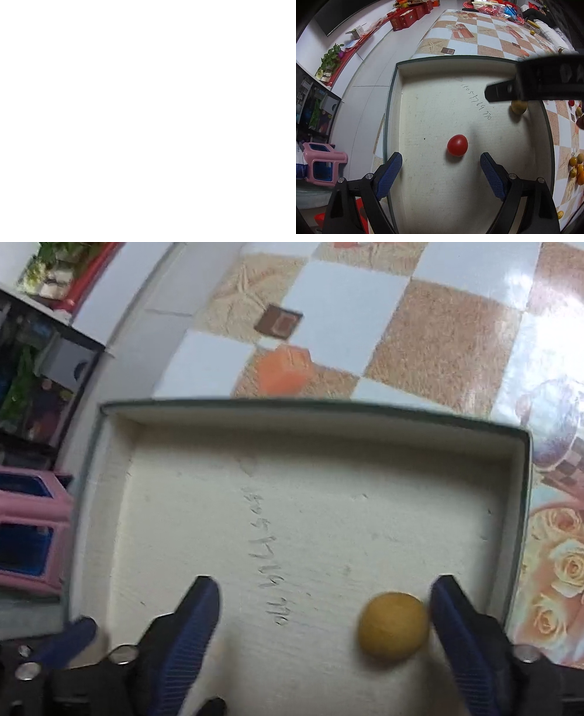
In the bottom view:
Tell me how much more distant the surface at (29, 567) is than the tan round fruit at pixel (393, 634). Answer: 867 millimeters
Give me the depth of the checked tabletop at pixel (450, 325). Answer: 149 millimeters
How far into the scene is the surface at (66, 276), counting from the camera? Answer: 1046 millimeters
